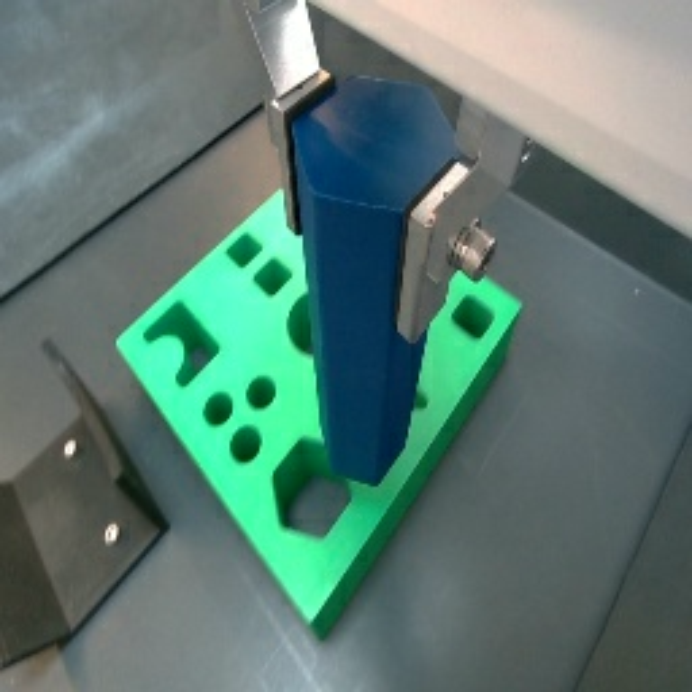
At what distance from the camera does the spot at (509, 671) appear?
0.257m
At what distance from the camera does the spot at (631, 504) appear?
0.297m
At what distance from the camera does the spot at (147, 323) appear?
0.345m
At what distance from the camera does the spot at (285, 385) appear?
0.307m
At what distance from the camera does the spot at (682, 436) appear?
0.317m
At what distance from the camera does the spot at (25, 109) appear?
0.445m
